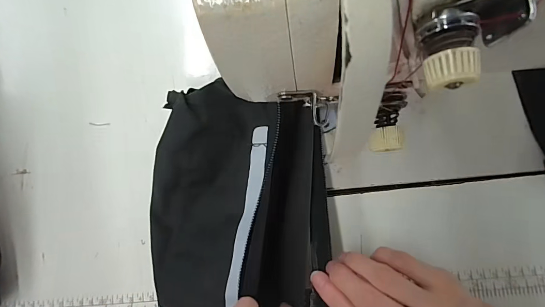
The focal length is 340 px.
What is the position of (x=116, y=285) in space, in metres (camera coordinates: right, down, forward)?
(-0.145, 0.123, 0.315)

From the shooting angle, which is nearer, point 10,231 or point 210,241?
point 210,241

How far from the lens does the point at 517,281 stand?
276 millimetres

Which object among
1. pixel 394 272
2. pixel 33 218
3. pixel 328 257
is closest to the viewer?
pixel 394 272

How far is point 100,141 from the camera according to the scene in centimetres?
33.4

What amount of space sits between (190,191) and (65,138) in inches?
5.92

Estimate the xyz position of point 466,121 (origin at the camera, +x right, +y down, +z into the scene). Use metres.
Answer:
(0.165, -0.027, 0.293)

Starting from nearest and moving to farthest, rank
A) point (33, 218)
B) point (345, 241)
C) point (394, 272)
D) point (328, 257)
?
point (394, 272) → point (328, 257) → point (345, 241) → point (33, 218)

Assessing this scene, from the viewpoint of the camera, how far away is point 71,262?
323mm

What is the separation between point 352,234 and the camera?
29.5 cm

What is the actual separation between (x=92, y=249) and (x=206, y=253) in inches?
5.16

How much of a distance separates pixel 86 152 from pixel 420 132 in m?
0.313

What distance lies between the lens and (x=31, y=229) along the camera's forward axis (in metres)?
0.332

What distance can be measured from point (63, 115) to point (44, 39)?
0.296 ft

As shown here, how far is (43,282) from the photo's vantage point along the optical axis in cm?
32.4

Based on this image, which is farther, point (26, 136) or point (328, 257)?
point (26, 136)

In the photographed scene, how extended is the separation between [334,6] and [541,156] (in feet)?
0.889

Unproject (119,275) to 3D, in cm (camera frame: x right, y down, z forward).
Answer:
(-14.3, 11.4, 31.6)

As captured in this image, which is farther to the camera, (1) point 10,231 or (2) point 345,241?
(1) point 10,231

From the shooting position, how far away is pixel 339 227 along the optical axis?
0.974 feet

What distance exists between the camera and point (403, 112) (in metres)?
0.304

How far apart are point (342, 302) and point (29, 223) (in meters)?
0.304

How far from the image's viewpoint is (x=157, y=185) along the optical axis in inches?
11.80
